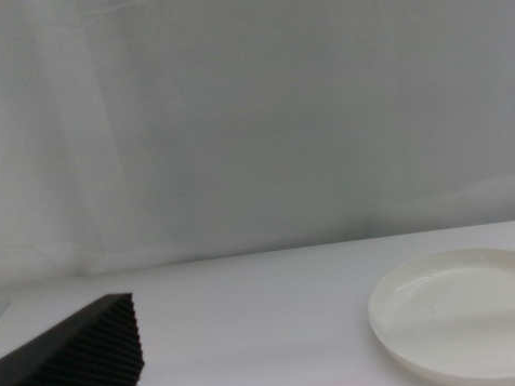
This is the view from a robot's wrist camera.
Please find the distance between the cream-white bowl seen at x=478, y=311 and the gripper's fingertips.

About 34.8 centimetres

